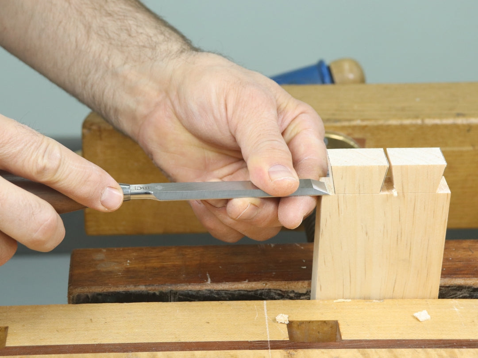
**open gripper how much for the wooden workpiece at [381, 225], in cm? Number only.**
7.9

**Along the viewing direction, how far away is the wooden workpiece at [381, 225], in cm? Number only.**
44.8

